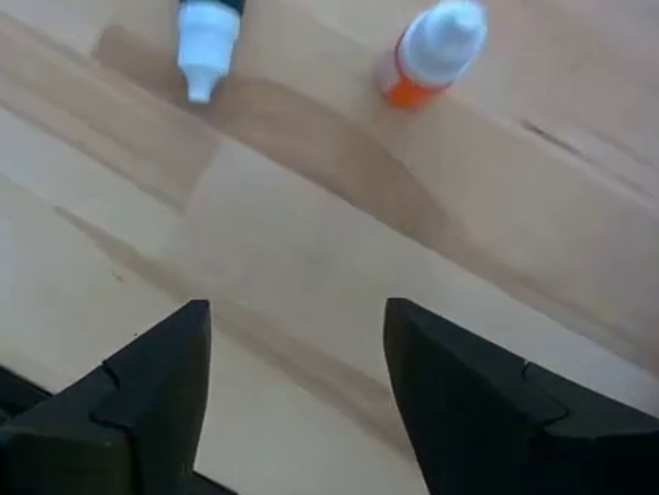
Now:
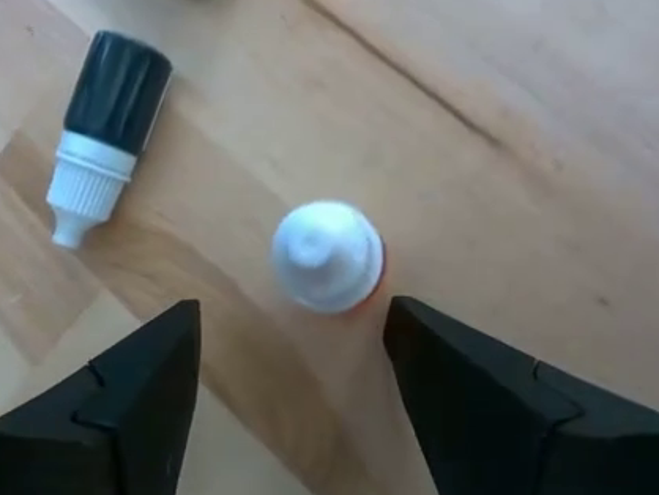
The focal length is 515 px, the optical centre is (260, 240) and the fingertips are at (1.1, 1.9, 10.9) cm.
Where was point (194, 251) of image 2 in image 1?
[294, 90]
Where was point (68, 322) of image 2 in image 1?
[199, 172]
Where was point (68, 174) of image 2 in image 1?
[196, 37]
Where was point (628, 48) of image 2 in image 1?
out of view
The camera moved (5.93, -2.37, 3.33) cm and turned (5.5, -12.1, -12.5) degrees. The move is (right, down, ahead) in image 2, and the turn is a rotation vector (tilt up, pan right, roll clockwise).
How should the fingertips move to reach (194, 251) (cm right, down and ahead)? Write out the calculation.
Same point in image 1: (294, 90)
Lens distortion: small
With the camera's turn undone = (294, 90) rotated by (-5.5, 12.1, 12.5) degrees = (431, 160)
Disparity in x = 431 - 194 = 237 px
Pixels from centre = 431 - 260 = 171 px
Depth = (focal length * move right - pixels from centre * move ahead) / disparity = (515 * 5.93 - 171 * 3.33) / 237 = (3053.95 - 569.43) / 237 = 2484.52 / 237 = 10.5 cm
Right of the camera = (x - centre x) * depth / focal length = (194 - 260) * 10.5 / 515 = -1.3 cm
Down from the camera = (y - centre y) * depth / focal length = (251 - 240) * 10.5 / 515 = 0.2 cm
From the fingertips = (right, down, depth) - fingertips = (-1.3, 0.2, 10.5) - (1.1, 1.9, 10.9) = (-2.4, -1.7, -0.4) cm
Would the fingertips close on that exact spot? maybe
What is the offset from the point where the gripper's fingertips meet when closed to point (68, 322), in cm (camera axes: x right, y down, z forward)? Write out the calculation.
Same point in image 1: (199, 172)
Lens distortion: small
With the camera's turn undone = (199, 172) rotated by (-5.5, 12.1, 12.5) degrees = (318, 222)
Disparity in x = 318 - 68 = 250 px
Pixels from centre = 318 - 260 = 58 px
Depth = (focal length * move right - pixels from centre * move ahead) / disparity = (515 * 5.93 - 58 * 3.33) / 250 = (3053.95 - 193.14) / 250 = 2860.81 / 250 = 11.4 cm
Right of the camera = (x - centre x) * depth / focal length = (68 - 260) * 11.4 / 515 = -4.3 cm
Down from the camera = (y - centre y) * depth / focal length = (322 - 240) * 11.4 / 515 = 1.8 cm
From the fingertips = (right, down, depth) - fingertips = (-4.3, 1.8, 11.4) - (1.1, 1.9, 10.9) = (-5.4, -0.1, 0.5) cm
Would the fingertips close on that exact spot? no
